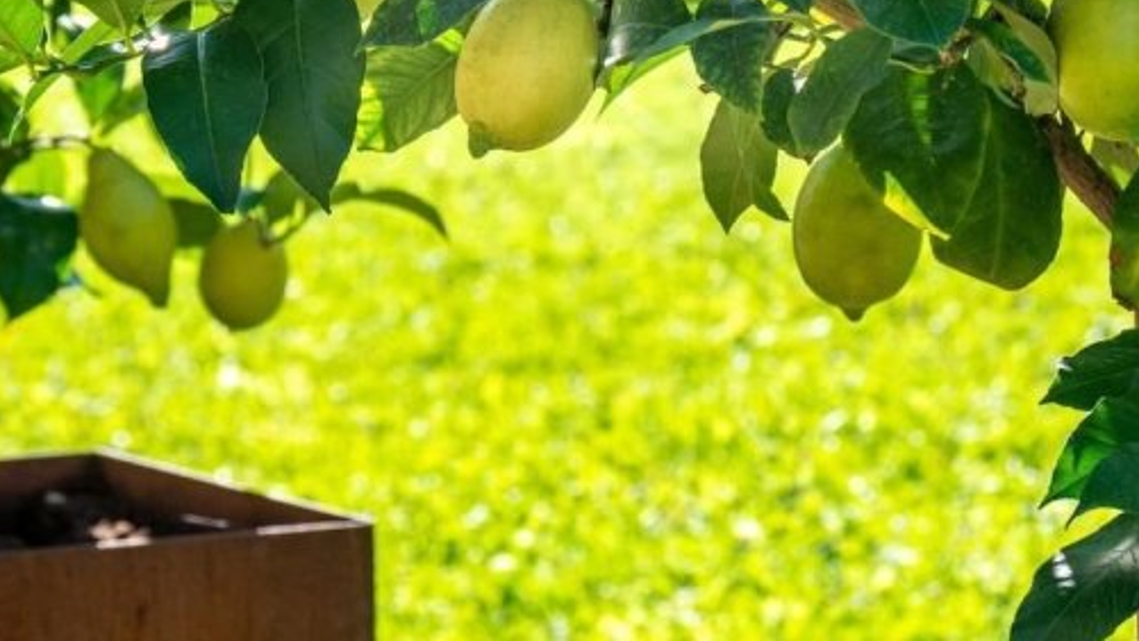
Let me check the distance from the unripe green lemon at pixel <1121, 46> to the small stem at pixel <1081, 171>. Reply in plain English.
Straight-line distance, the unripe green lemon at pixel <1121, 46> to the small stem at pixel <1081, 171>: 0.27 m.
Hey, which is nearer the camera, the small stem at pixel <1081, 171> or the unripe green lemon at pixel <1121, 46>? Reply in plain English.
In the depth comparison of the small stem at pixel <1081, 171> and the unripe green lemon at pixel <1121, 46>, the closer one is the unripe green lemon.
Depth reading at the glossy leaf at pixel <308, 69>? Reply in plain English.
The depth at the glossy leaf at pixel <308, 69> is 1.63 m.
